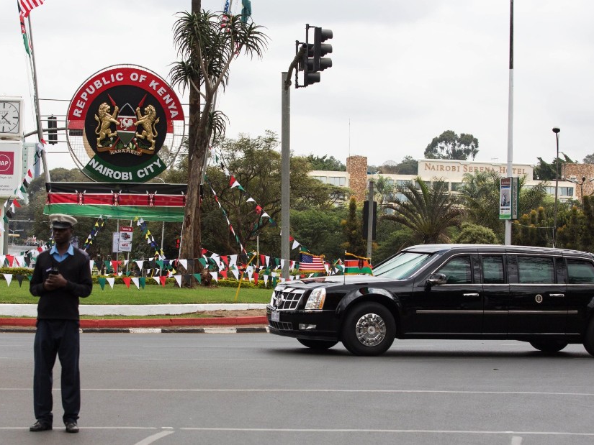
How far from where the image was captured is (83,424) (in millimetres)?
7888

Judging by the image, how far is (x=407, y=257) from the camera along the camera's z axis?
1463 centimetres

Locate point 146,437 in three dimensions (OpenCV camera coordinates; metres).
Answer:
(-1.19, 1.70, 7.33)

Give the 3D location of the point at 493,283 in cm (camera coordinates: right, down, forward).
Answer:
(295, 92, 1378)

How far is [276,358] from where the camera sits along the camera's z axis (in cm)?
1313

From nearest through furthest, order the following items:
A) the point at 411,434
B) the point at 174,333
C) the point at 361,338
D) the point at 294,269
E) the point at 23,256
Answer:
the point at 411,434, the point at 361,338, the point at 174,333, the point at 23,256, the point at 294,269

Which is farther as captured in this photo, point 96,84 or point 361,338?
point 96,84

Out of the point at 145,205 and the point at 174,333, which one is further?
the point at 145,205

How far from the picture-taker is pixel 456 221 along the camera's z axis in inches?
1903

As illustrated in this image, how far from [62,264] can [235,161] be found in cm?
5393

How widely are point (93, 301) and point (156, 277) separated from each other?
30.1 feet

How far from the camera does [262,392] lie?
9.73 m

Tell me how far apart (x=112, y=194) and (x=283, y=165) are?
1083cm

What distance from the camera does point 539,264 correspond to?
14.1 metres

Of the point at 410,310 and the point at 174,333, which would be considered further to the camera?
the point at 174,333

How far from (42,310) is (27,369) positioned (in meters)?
4.36

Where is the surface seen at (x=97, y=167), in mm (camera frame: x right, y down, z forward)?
(-6866, -1909, 31920)

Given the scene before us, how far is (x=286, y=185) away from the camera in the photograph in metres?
22.6

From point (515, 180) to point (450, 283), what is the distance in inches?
808

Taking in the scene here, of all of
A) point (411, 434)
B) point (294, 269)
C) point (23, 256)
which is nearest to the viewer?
point (411, 434)

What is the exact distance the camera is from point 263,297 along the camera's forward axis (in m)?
27.5

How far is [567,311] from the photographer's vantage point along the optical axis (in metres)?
14.0

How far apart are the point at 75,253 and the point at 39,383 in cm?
108
